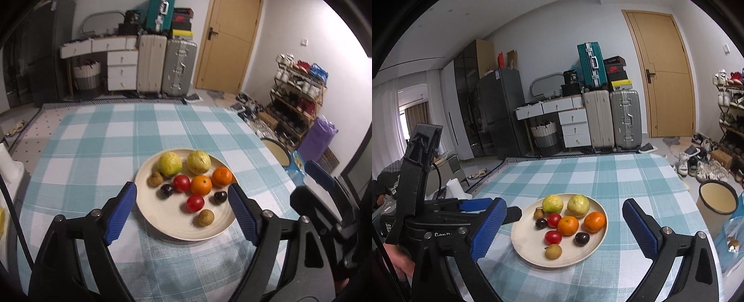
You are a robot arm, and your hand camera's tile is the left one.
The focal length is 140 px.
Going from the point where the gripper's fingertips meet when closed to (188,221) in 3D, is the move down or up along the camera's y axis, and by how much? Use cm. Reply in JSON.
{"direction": "down", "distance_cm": 9.3}

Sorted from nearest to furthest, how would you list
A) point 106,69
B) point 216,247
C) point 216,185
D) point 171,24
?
point 216,247 < point 216,185 < point 171,24 < point 106,69

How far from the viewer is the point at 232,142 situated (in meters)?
0.421

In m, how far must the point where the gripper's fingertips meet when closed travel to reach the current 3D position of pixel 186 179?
0.125

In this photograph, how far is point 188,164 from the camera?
281mm

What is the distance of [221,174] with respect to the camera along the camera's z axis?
0.878ft

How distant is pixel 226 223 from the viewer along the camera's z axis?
0.678ft

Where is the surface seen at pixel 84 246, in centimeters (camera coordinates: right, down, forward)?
(-15.5, 15.9, 14.1)

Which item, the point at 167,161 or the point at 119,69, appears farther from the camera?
the point at 119,69

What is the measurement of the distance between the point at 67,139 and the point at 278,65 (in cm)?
243.4

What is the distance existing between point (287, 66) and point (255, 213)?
186.1 cm

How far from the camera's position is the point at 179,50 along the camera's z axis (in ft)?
4.331

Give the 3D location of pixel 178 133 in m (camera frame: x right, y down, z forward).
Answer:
(-0.010, -0.033, 0.405)

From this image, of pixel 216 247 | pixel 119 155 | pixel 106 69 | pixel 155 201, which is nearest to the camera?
pixel 216 247

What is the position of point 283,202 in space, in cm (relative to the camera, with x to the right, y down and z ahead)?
(25.0, 14.1, 26.8)

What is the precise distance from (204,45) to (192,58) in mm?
626

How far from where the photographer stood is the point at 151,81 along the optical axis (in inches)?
59.83

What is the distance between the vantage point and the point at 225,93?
7.636 feet

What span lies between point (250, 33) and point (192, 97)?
1649mm

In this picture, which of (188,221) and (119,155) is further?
(119,155)

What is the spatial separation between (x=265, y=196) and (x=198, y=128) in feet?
0.922

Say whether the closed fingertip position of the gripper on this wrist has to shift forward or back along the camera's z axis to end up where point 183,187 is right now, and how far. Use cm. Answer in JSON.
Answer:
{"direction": "forward", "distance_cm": 11.7}

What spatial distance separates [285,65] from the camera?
116.5 centimetres

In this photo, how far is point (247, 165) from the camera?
0.353 m

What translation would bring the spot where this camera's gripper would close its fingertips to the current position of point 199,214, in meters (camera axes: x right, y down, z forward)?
(0.027, 0.079, 0.083)

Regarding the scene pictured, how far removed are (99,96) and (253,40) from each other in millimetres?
2547

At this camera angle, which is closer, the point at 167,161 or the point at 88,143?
the point at 167,161
